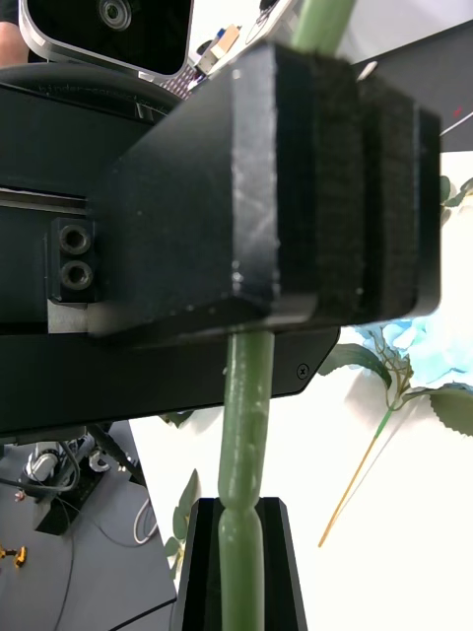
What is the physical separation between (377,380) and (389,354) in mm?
46

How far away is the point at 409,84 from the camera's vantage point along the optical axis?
2.105 m

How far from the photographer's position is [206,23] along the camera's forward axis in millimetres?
3203

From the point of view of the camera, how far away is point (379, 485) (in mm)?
392

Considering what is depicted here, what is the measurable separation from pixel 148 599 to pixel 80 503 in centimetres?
101.9

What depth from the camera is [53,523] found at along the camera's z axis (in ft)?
7.907

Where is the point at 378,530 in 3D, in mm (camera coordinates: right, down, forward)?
(142, 207, 370)

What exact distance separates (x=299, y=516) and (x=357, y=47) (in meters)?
3.001

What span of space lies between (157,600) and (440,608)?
5.457 ft

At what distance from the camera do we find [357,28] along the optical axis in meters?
2.403

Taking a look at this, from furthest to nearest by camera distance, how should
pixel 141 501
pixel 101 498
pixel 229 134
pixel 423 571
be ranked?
pixel 101 498 → pixel 141 501 → pixel 423 571 → pixel 229 134

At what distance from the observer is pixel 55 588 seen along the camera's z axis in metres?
2.185

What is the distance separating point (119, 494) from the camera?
220.6cm

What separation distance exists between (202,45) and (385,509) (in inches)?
144.22

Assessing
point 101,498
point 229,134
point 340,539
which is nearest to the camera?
point 229,134

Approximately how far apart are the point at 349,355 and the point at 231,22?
138.25 inches

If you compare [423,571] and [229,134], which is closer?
[229,134]

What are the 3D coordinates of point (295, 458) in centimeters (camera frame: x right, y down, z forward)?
(8.0, 17.9, 48.8)

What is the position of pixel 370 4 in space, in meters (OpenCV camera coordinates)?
(0.797, -1.801, 2.208)

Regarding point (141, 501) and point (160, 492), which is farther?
point (141, 501)

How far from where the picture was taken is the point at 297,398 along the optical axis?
1.760ft

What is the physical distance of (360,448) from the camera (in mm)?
430
